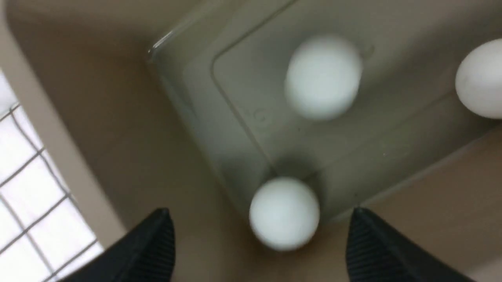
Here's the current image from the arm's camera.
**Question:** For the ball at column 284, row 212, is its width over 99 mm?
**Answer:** no

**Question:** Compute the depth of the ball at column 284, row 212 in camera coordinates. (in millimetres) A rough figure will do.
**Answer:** 231 mm

